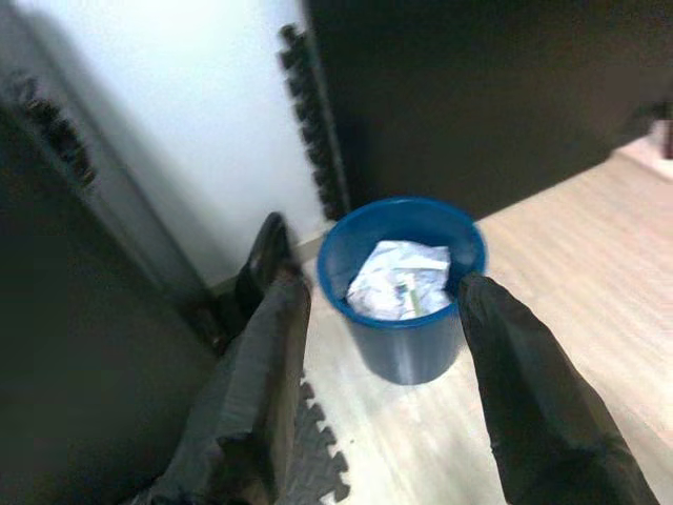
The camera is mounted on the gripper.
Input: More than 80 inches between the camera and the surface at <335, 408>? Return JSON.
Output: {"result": false}
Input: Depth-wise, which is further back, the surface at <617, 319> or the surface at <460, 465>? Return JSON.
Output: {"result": "surface at <617, 319>"}
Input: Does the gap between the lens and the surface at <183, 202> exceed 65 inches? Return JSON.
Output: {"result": false}
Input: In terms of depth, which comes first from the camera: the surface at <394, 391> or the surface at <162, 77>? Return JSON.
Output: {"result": "surface at <162, 77>"}
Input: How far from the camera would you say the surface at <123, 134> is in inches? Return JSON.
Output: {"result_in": 29.9}
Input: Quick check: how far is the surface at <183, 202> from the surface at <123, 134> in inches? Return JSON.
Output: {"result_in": 7.0}
